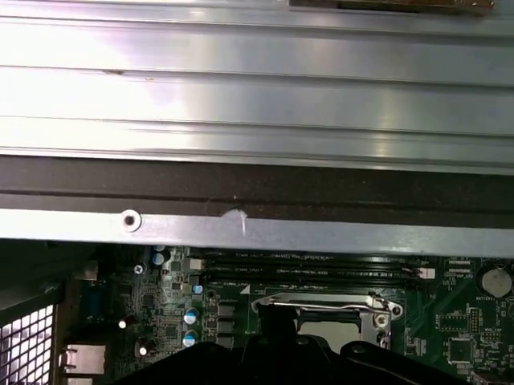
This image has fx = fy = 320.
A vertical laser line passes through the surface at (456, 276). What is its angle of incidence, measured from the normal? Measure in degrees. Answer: 5
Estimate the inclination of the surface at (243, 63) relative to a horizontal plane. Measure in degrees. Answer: 0
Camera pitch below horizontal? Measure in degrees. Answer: 89
